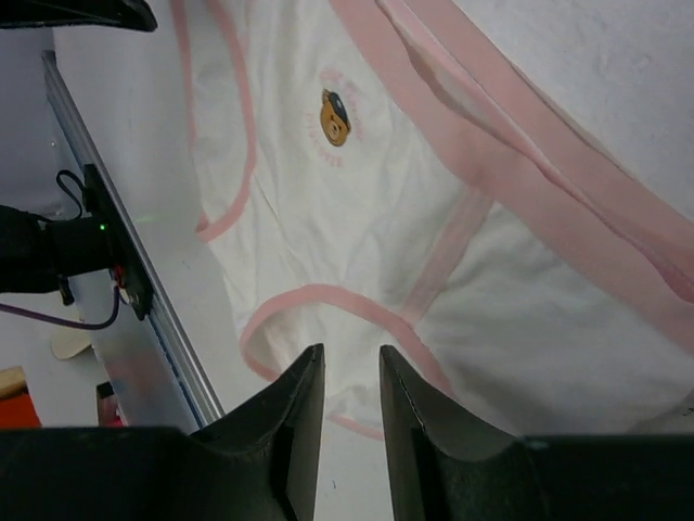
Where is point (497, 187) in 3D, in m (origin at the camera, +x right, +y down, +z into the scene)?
(0.044, -0.025, 0.131)

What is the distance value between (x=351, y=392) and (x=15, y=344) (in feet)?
7.943

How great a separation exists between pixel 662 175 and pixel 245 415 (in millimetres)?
108

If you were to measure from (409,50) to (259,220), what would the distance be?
0.441ft

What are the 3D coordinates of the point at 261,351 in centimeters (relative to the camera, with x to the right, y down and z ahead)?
(-6.4, 5.7, 29.0)

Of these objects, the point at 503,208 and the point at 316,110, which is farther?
the point at 316,110

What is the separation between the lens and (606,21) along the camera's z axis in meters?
0.100

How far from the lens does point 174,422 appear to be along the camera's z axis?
1.700 feet

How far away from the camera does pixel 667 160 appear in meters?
0.098

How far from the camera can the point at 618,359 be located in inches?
4.60

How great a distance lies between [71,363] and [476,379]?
7.997ft

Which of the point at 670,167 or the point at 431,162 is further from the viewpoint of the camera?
the point at 431,162

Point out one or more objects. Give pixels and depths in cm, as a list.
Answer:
- cloth (358,206): 17.9 cm

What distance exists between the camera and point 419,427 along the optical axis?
0.253 feet

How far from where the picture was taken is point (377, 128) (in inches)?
6.34

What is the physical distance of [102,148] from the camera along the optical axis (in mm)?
485

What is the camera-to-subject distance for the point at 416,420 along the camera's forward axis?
0.081 meters
